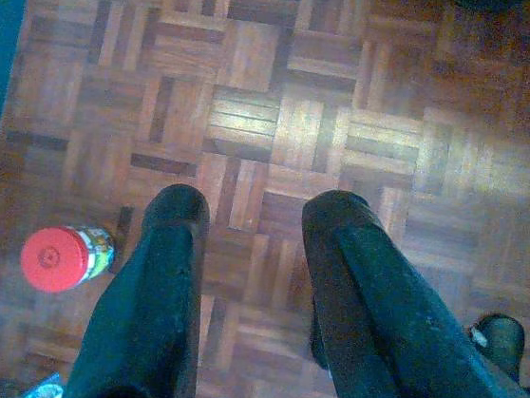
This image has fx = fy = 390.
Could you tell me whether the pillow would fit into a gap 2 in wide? I don't see a pillow.
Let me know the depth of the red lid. 22.5 in or so.
